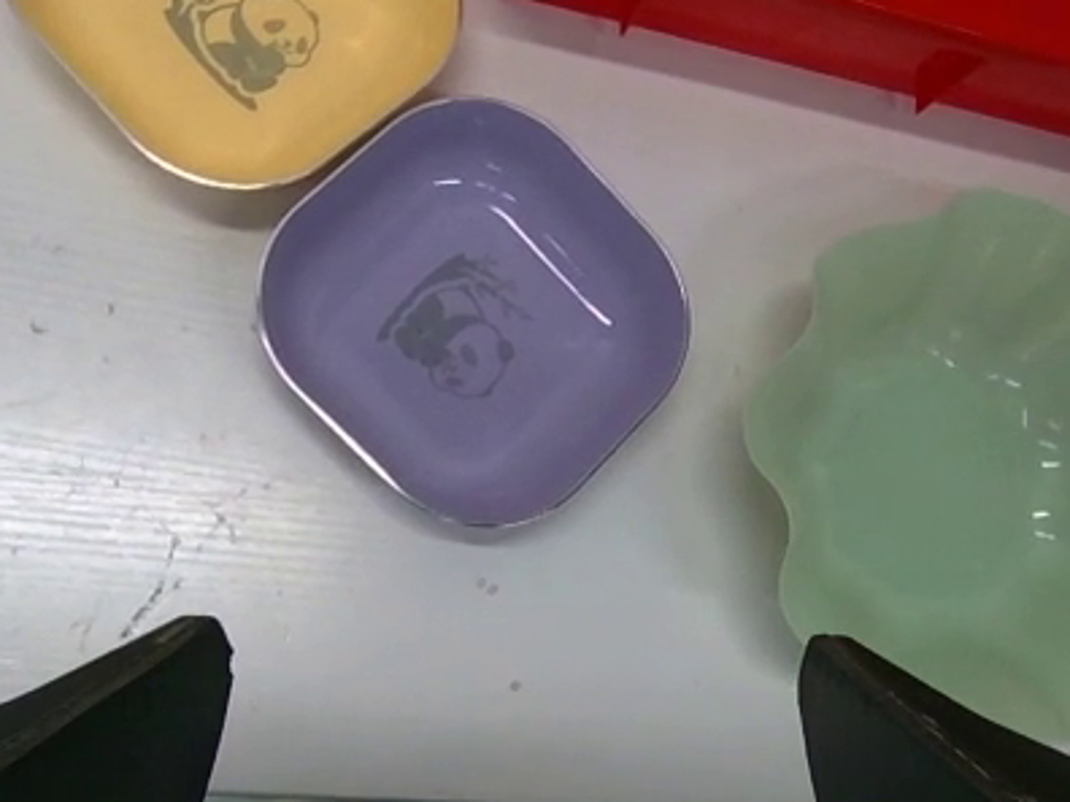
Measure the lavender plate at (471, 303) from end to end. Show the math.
Physical size ≈ 14.5 cm
Endpoints: (335, 173), (612, 450)
Size in pixels = √((612 - 335)² + (450 - 173)²) = 392 px
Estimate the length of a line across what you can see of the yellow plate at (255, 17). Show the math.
Physical size ≈ 14.9 cm
Endpoints: (33, 29), (455, 29)
Size in pixels = 455 - 33 = 422 px
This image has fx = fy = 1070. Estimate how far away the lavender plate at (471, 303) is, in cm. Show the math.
Depth = focal length · physical size / size in pixels = 1070 · 14.5 / 392 = 39.6 cm
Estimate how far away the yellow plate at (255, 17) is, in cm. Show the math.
Depth = focal length · physical size / size in pixels = 1070 · 14.9 / 422 = 37.8 cm
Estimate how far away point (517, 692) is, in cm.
41.6
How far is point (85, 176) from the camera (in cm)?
38.9
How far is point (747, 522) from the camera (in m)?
0.448
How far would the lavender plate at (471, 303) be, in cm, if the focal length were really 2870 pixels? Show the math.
Depth = focal length · physical size / size in pixels = 2870 · 14.5 / 392 = 106.2 cm
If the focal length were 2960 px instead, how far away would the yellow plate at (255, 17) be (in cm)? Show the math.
Depth = focal length · physical size / size in pixels = 2960 · 14.9 / 422 = 104.5 cm
